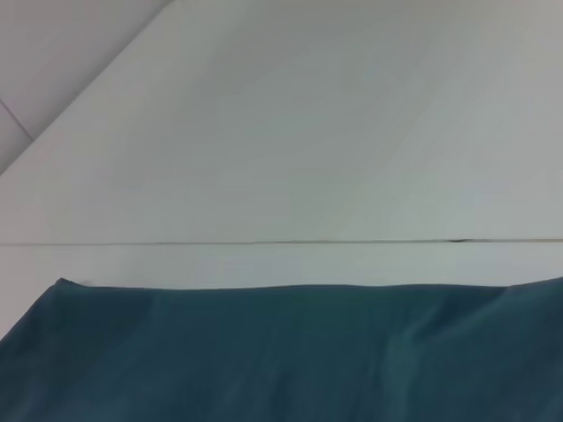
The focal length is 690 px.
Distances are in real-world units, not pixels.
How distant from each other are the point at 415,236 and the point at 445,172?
0.07m

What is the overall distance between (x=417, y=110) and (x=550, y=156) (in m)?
0.16

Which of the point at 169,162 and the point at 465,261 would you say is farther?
the point at 169,162

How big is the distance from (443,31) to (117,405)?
18.81 inches

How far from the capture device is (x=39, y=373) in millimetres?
555

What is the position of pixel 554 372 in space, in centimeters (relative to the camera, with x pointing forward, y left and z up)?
(35.1, -13.9, -8.2)

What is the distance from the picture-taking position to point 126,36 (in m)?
1.22

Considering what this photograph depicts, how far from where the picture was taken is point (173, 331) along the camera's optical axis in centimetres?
53.1

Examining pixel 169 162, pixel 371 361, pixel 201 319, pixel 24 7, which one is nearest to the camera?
pixel 371 361

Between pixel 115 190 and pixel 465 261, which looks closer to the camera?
pixel 465 261

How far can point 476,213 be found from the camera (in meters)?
0.48

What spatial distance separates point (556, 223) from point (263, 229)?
241 mm

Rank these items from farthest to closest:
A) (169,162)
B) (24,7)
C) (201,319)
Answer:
(24,7), (169,162), (201,319)

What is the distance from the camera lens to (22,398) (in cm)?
54.1

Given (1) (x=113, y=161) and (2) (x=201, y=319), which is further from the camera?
(1) (x=113, y=161)

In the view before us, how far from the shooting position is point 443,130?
57.2 centimetres

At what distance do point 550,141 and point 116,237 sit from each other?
418 millimetres

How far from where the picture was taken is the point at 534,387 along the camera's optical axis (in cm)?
34.9

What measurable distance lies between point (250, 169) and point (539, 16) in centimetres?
30.3

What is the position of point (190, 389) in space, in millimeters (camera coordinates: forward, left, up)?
(473, 62, -122)

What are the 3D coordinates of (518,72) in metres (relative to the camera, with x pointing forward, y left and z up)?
(0.586, -0.200, 0.116)

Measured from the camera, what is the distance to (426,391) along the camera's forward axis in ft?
1.24

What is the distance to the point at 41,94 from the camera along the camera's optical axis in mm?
1085
